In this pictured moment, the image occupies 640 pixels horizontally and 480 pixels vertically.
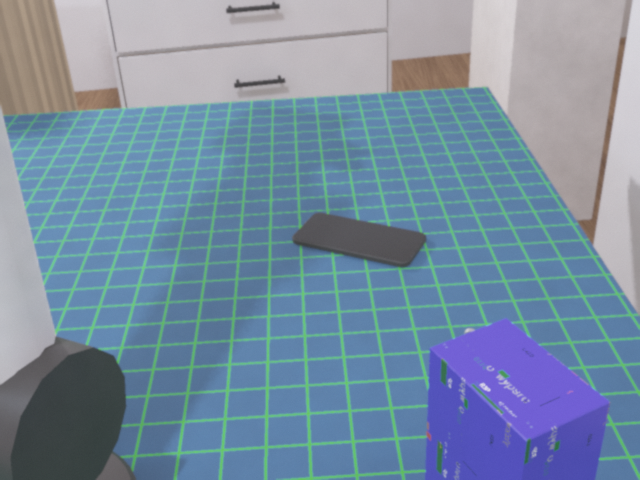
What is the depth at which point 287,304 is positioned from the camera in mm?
832

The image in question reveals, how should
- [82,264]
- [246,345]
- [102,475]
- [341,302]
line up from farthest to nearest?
[82,264] → [341,302] → [246,345] → [102,475]

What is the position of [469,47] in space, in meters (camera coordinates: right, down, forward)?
(0.711, -0.915, 3.691)

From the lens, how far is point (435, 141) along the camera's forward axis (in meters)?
1.173

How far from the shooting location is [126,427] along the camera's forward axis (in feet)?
2.249

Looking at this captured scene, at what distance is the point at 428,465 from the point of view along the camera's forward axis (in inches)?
21.33

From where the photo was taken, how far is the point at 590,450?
0.457m

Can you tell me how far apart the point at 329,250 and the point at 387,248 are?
68 millimetres

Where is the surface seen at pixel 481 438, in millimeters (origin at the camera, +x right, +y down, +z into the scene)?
(96, 119, 464)

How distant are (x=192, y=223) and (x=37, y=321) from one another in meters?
0.524

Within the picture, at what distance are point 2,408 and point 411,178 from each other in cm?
71.6

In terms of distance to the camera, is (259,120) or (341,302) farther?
(259,120)

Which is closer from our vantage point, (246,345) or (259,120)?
(246,345)

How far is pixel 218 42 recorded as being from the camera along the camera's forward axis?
172.3 centimetres

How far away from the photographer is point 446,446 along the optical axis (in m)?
0.509

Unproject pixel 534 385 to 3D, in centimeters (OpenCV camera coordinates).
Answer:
(12.6, 8.6, 45.7)

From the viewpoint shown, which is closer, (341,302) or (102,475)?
(102,475)

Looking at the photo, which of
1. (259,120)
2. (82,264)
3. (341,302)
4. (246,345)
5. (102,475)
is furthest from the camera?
(259,120)

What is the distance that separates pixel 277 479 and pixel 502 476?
0.230 m

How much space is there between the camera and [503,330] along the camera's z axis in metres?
0.502

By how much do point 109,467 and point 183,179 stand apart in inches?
22.30

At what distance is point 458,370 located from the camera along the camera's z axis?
1.545ft

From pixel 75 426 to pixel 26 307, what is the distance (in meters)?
0.089
